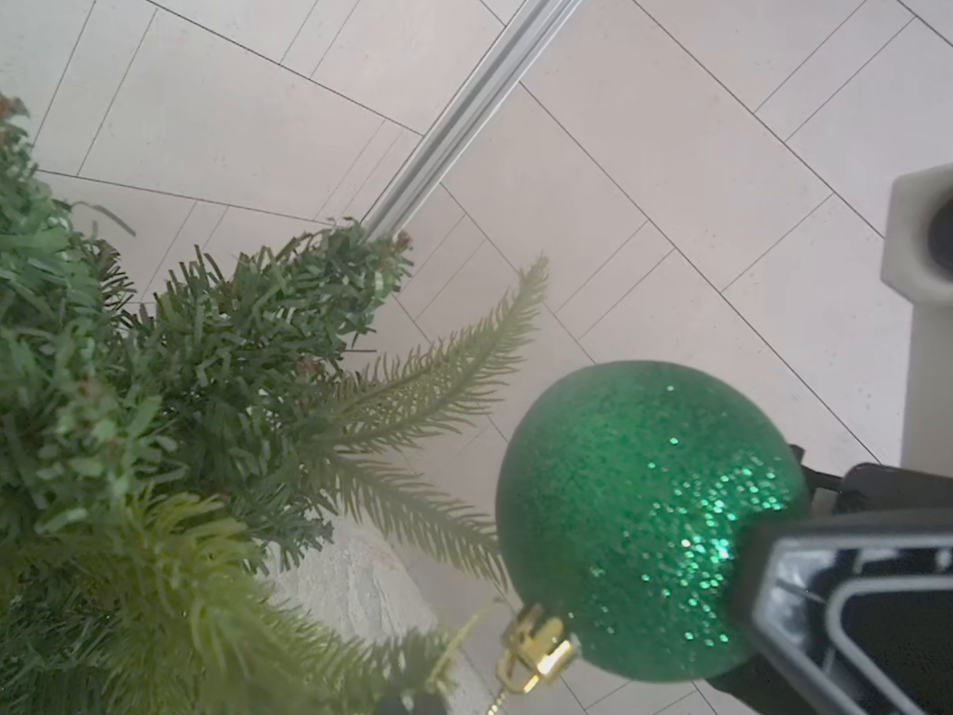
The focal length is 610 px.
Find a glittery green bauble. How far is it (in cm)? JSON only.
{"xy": [651, 464], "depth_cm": 10.9}
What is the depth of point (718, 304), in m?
0.587
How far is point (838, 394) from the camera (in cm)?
54.9
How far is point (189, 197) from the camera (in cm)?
52.4
